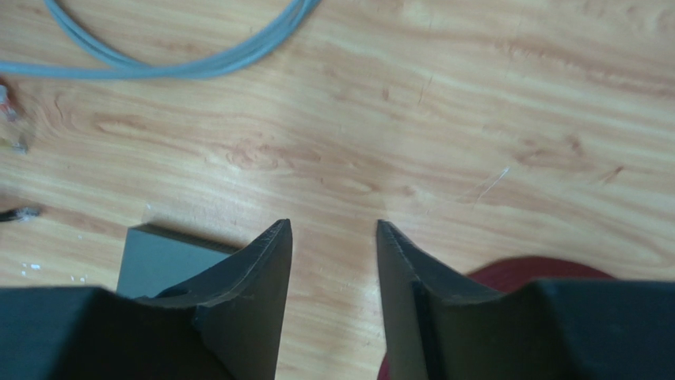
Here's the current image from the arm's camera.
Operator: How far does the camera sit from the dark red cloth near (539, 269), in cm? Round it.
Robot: Estimated at 28 cm.
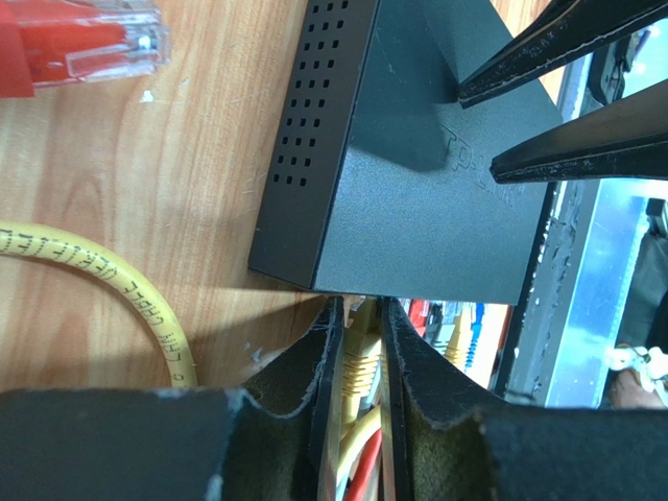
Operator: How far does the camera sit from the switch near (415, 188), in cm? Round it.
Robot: Estimated at 13 cm.
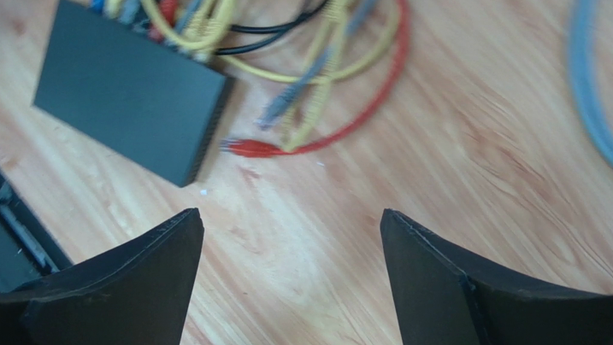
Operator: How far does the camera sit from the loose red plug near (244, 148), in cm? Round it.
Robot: Estimated at 30 cm.
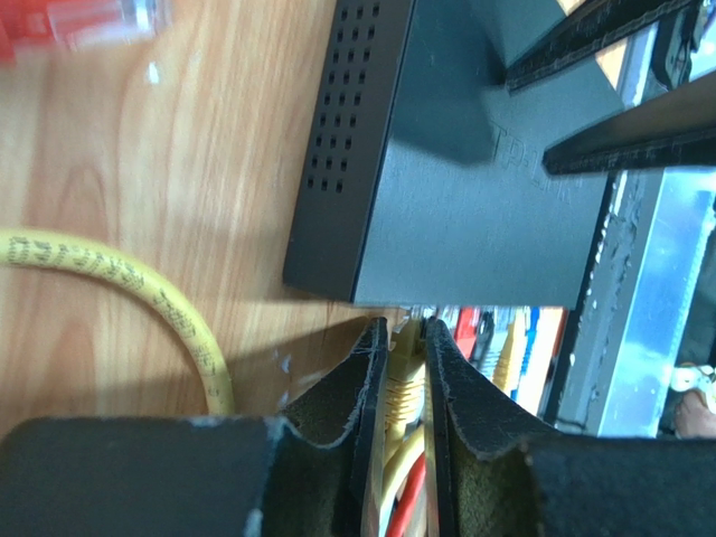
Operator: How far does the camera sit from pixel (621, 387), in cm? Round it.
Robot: Estimated at 44 cm.
